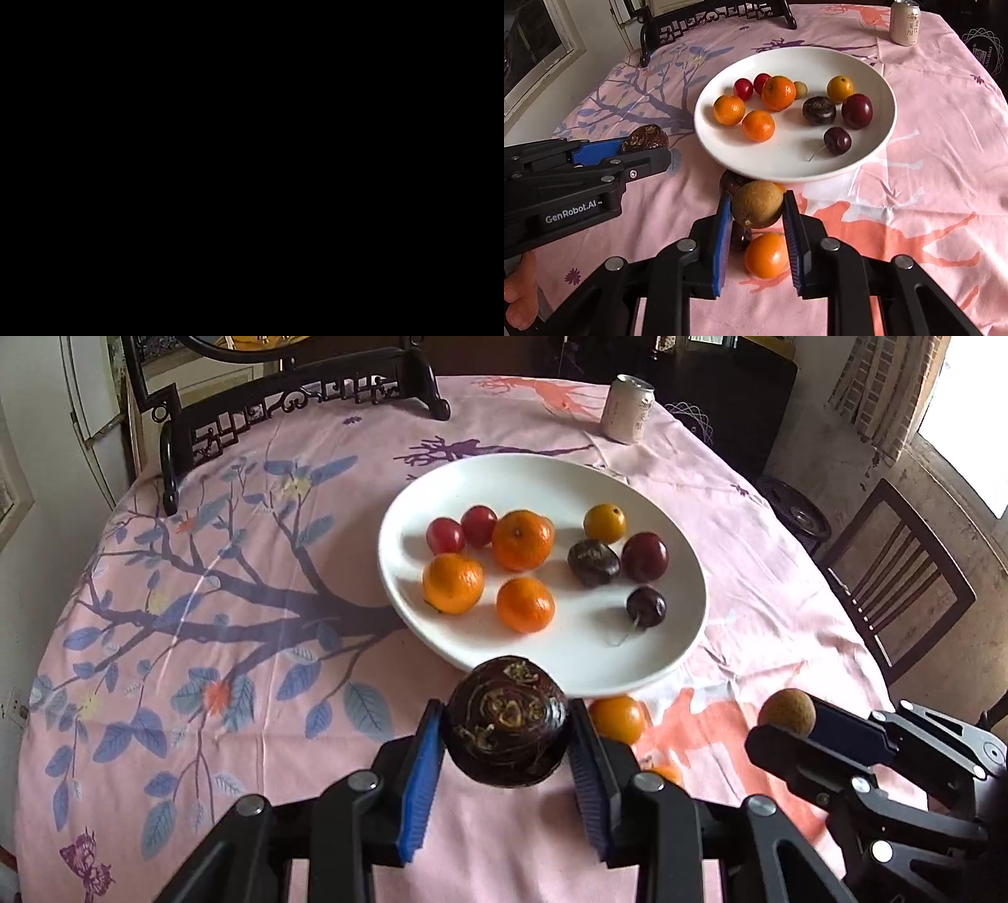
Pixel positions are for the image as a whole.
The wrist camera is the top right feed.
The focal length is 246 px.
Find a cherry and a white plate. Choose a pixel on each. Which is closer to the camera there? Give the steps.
Cherry: at (837, 140), depth: about 24.4 cm
White plate: at (842, 167), depth: about 21.4 cm
Comparison: 21.4 < 24.4
Closer to the camera: white plate
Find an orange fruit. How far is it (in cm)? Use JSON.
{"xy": [766, 255], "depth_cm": 18.0}
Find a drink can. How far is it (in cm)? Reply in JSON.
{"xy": [906, 21], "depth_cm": 37.3}
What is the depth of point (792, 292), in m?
0.176
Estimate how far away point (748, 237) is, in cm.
20.8
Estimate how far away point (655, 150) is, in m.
0.152
